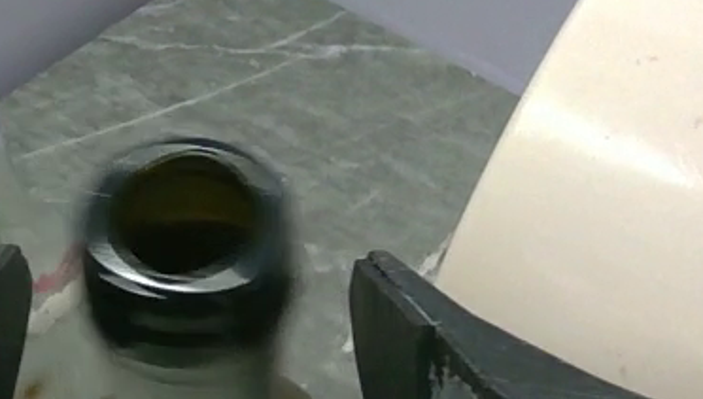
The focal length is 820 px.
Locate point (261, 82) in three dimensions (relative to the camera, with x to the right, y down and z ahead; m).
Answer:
(-0.060, -0.078, 0.539)

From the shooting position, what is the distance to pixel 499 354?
0.321 ft

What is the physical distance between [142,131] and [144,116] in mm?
13

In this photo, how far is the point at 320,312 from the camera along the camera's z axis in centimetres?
43.1

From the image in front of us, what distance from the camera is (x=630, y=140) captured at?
0.678 feet

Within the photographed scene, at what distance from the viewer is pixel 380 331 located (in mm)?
129

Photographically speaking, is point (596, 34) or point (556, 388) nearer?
point (556, 388)

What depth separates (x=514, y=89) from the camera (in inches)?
21.70

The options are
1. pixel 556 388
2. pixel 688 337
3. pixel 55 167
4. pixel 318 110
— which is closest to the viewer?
pixel 556 388

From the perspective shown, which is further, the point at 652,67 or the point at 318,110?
the point at 318,110

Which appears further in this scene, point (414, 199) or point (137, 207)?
point (414, 199)

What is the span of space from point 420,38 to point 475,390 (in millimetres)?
511

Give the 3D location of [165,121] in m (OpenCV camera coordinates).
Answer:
(-0.118, -0.049, 0.507)

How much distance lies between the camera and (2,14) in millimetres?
508

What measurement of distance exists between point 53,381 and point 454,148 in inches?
13.60

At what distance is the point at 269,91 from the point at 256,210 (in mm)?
433

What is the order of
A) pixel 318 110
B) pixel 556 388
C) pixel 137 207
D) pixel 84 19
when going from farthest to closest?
1. pixel 84 19
2. pixel 318 110
3. pixel 137 207
4. pixel 556 388

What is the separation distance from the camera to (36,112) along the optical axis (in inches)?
19.70

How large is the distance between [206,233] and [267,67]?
0.45 metres

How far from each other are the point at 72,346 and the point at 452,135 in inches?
13.74

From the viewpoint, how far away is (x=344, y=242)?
0.46m

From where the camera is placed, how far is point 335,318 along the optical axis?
430 mm

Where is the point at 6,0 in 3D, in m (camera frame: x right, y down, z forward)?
(-0.226, -0.130, 0.507)
